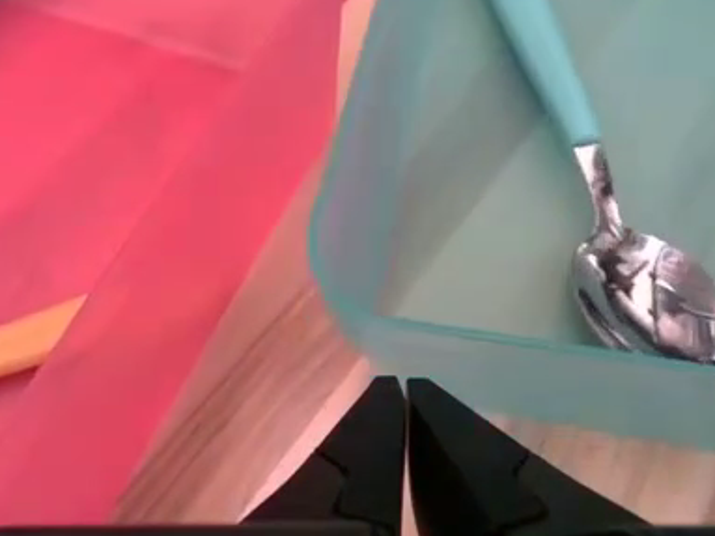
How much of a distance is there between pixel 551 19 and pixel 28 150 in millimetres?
193

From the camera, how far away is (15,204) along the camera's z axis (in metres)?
0.204

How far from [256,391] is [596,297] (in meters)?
0.097

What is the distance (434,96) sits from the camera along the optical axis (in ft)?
0.711

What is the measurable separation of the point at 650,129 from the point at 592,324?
8.2 cm

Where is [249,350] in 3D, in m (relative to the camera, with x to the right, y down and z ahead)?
(-0.032, 0.024, 0.176)

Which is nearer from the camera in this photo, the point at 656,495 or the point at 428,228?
the point at 656,495

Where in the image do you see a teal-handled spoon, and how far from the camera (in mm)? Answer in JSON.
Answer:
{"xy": [605, 219], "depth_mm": 179}

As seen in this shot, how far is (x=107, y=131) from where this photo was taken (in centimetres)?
21.7

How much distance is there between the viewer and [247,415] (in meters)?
0.167

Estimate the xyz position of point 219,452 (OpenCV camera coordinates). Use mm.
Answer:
(-38, 51, 162)

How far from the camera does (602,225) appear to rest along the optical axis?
17.9cm

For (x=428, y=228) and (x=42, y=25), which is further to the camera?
(x=42, y=25)

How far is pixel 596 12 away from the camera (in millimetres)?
234

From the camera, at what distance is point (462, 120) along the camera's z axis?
0.211 meters

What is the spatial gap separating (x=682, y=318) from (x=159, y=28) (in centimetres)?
20.9

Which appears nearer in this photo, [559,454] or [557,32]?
[559,454]

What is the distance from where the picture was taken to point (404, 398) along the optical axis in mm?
95
